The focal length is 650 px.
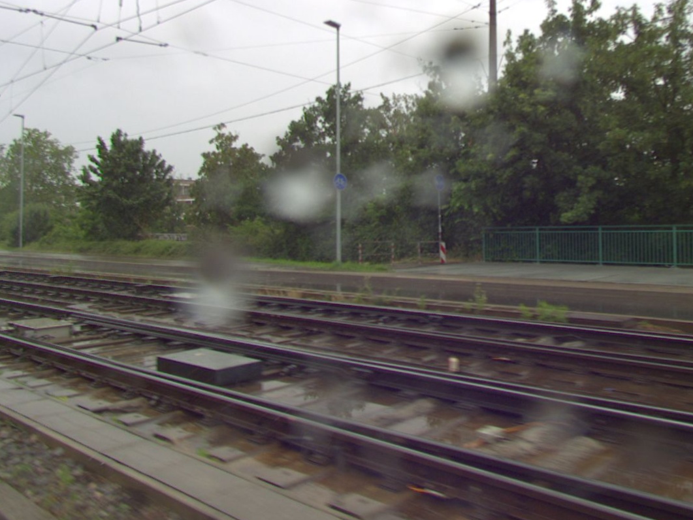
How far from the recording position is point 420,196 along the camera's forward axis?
26873 millimetres

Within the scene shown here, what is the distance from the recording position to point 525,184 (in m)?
21.4

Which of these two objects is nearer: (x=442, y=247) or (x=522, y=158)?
(x=522, y=158)

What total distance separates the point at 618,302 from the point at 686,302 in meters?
1.28

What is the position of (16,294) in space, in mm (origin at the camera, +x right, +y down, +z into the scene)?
(-7966, 778, 16774)

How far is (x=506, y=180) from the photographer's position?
2164 cm

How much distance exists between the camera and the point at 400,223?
29415 mm

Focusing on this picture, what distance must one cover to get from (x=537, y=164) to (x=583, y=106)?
8.60 feet

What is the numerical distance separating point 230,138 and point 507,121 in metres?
29.6

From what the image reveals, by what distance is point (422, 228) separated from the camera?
2809 cm

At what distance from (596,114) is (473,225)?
692cm

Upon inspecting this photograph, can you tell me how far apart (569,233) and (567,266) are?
1512mm

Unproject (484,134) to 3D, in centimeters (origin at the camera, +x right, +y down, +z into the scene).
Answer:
(549, -481, 2508)

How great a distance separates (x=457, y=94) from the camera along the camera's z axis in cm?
2851

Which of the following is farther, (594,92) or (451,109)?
(451,109)

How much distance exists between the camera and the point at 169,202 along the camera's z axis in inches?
1450

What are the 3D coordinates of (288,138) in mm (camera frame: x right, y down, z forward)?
(-3146, -6530, 36127)

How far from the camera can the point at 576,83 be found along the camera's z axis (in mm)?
21455

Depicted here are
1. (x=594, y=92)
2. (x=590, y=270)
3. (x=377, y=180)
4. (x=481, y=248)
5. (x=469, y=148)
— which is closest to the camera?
(x=590, y=270)

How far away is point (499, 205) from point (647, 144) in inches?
256

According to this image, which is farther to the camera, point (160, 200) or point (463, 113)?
point (160, 200)

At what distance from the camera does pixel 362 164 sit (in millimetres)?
33920

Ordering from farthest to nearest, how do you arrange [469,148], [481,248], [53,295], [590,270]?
[481,248]
[469,148]
[590,270]
[53,295]
